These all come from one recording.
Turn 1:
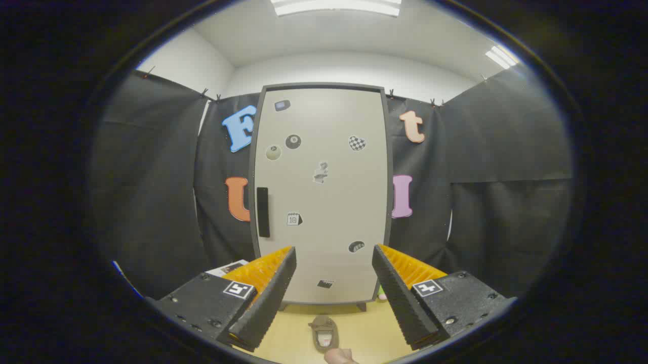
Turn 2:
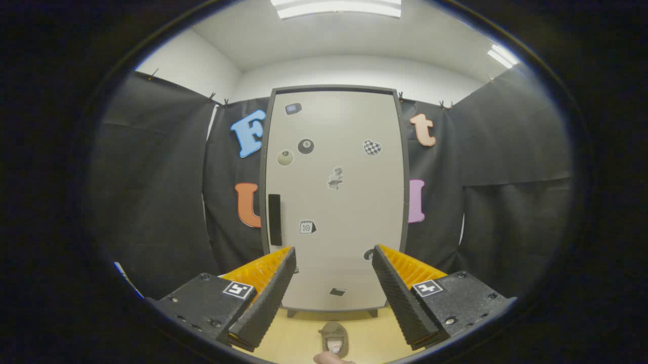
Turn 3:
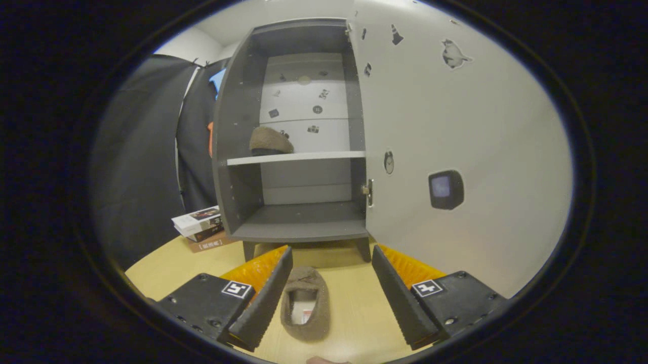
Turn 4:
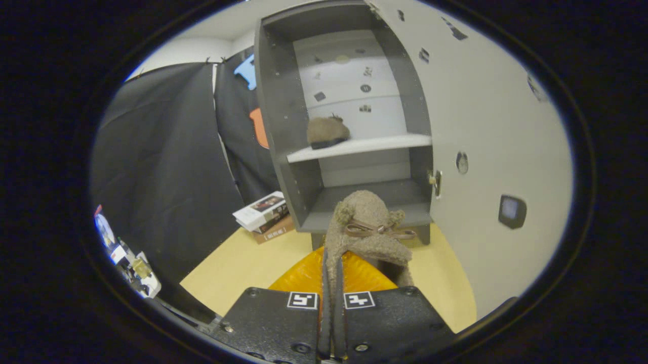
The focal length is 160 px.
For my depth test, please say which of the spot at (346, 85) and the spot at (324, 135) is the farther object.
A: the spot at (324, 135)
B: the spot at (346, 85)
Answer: B
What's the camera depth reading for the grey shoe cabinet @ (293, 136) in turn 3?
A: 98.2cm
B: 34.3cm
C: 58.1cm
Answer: C
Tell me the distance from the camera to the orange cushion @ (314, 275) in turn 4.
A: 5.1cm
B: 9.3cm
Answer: B
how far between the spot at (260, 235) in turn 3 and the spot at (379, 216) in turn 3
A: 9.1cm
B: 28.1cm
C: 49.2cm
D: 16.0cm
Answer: B
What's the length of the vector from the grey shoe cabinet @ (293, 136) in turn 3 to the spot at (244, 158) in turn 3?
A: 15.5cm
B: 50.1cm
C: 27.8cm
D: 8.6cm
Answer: C
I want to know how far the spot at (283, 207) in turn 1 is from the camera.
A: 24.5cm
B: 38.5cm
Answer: B
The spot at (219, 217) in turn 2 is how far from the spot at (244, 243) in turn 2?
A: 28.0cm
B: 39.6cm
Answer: A
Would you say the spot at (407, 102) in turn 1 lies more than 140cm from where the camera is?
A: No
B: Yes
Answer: A
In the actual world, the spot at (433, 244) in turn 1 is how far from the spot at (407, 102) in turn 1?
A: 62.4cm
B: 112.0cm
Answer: B
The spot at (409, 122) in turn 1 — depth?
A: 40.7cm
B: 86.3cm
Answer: B
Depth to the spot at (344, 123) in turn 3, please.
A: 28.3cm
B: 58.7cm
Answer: B
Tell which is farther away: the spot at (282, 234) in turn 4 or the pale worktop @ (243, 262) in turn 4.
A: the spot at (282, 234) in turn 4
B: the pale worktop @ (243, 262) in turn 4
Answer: A
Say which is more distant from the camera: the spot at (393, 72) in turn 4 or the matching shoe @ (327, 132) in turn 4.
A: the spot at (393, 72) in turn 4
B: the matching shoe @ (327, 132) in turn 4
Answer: A
